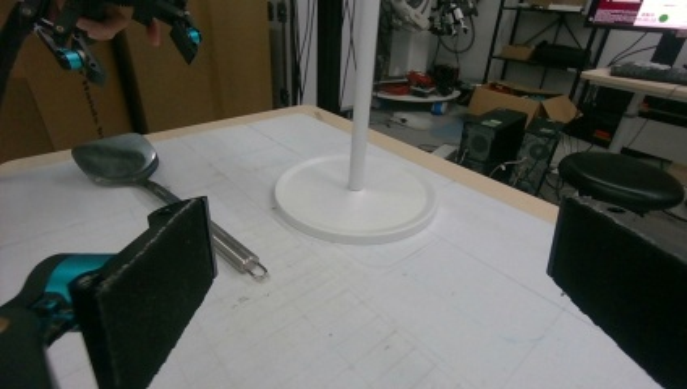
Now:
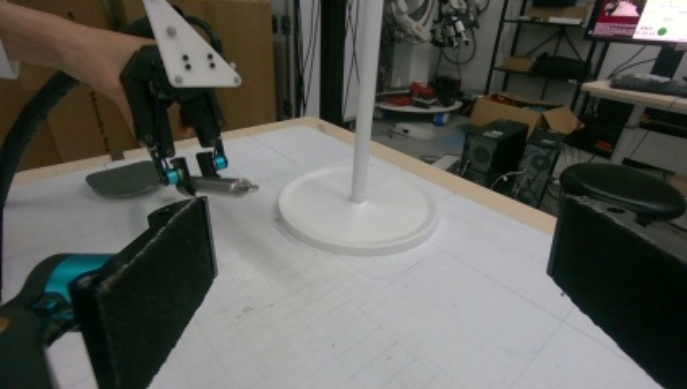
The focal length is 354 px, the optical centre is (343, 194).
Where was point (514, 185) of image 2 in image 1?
[512, 174]
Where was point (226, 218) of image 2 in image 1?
[221, 206]
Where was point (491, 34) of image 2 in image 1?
[490, 22]
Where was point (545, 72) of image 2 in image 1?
[544, 60]
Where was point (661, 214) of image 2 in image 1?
[658, 203]
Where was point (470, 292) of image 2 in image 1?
[469, 281]
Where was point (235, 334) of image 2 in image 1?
[231, 324]
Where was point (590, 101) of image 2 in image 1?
[589, 89]
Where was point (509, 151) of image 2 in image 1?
[507, 140]
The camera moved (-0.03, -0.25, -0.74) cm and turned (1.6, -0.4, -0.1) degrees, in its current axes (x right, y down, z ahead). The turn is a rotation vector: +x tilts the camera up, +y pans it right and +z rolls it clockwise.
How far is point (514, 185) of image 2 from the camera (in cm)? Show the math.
Same point in image 1: (512, 174)
Lens distortion: small
Corrected for the turn = (512, 174) rotated by (-1.6, 0.4, 0.1) degrees = (515, 184)
Disparity in x = 515 − 514 = 1 px, too small to triangulate
Depth by eye ≈ 178.5 cm
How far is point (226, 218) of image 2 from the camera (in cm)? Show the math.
Same point in image 1: (221, 206)
Lens distortion: small
Corrected for the turn = (221, 206) rotated by (-1.6, 0.4, 0.1) degrees = (224, 216)
Disparity in x = 224 − 226 = -2 px, too small to triangulate
Depth by eye ≈ 43.9 cm
